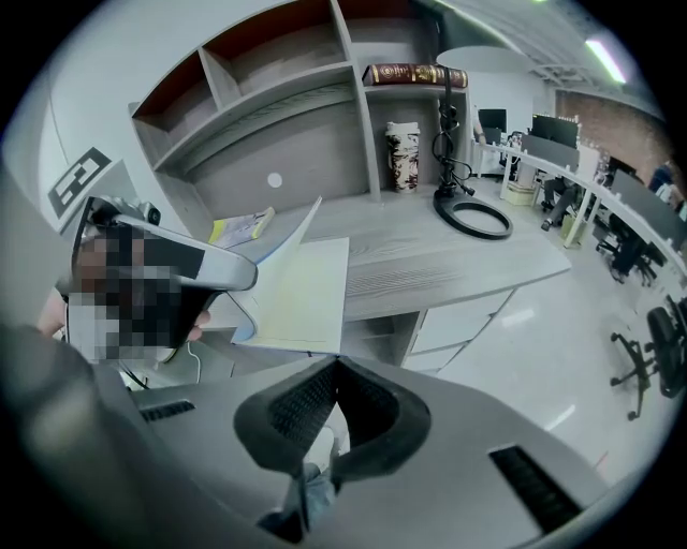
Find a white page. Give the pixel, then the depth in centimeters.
(x=301, y=295), 22.0 cm

